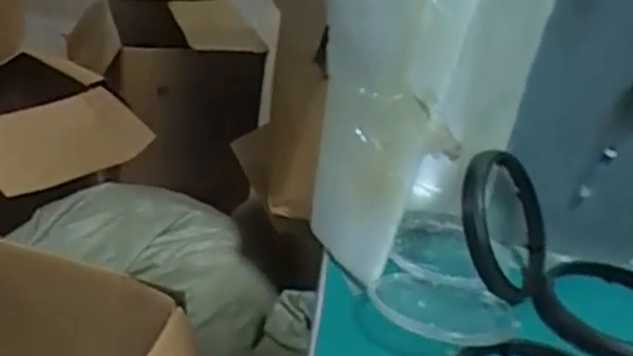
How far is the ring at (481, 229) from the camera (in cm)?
69.3
